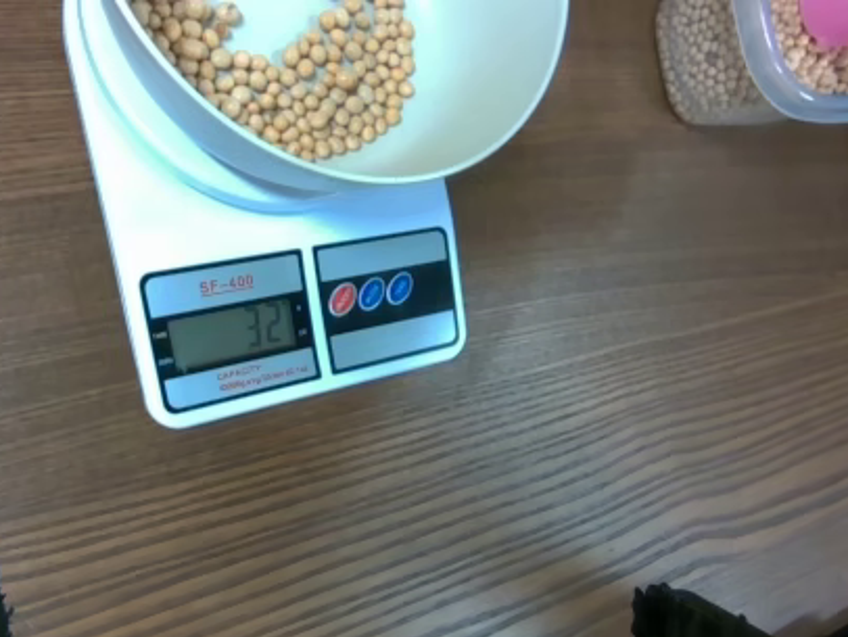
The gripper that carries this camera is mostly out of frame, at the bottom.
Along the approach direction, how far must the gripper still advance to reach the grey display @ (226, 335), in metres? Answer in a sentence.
The forward offset of the grey display @ (226, 335) from the gripper's fingertips along the tool axis is 0.182 m.
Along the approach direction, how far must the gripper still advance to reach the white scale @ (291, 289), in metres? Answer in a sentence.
The forward offset of the white scale @ (291, 289) from the gripper's fingertips along the tool axis is 0.199 m.
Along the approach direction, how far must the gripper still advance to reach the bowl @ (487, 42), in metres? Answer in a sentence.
The forward offset of the bowl @ (487, 42) from the gripper's fingertips along the tool axis is 0.222 m.
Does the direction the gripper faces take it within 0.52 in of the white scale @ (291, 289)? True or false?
false
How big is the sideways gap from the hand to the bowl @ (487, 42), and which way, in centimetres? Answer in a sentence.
The off-center distance of the bowl @ (487, 42) from the gripper centerline is 5.8 cm right.
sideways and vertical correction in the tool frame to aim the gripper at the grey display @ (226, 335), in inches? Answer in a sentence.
In the gripper's frame, pointing the fingers straight at the grey display @ (226, 335) calls for a shift of 1.8 in left and 1.3 in down.
